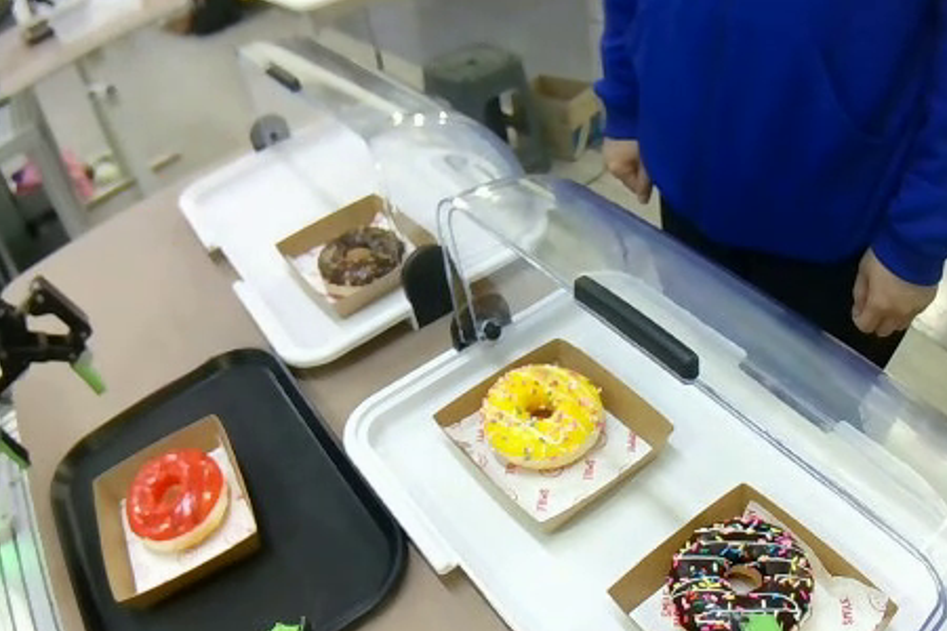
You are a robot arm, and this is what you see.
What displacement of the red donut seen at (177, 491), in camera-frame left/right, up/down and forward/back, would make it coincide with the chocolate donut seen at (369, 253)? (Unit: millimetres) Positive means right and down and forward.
[111, -224, 198]
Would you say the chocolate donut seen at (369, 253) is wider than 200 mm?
no
